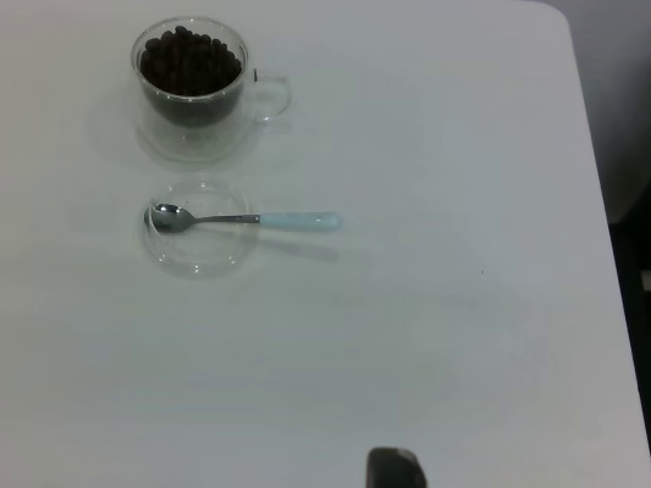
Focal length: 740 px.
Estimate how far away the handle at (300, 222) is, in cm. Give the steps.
Physical span ≈ 6.2 cm
Opposite edges: (259, 222), (341, 222)
Span in the image = 341 − 259 = 82 px
Depth = focal length × physical span / span in the image = 740 × 6.2 / 82 = 56.0 cm
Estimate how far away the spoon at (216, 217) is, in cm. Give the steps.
Physical span ≈ 14.8 cm
Opposite edges: (144, 217), (341, 217)
Span in the image = 341 − 144 = 197 px
Depth = focal length × physical span / span in the image = 740 × 14.8 / 197 = 55.6 cm
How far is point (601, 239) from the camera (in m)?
0.570
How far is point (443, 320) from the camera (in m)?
0.529
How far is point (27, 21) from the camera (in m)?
0.657
